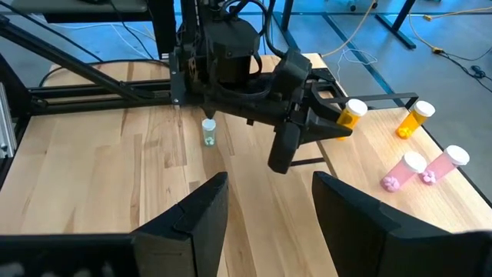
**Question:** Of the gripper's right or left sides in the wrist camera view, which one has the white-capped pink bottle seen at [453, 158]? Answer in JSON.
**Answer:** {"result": "right"}

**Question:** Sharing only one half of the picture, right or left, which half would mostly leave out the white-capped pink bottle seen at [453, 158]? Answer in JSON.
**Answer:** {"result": "left"}

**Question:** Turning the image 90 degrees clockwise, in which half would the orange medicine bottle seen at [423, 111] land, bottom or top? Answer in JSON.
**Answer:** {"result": "bottom"}

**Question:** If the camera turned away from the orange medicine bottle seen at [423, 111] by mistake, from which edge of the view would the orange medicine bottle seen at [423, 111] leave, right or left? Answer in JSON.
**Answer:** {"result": "right"}

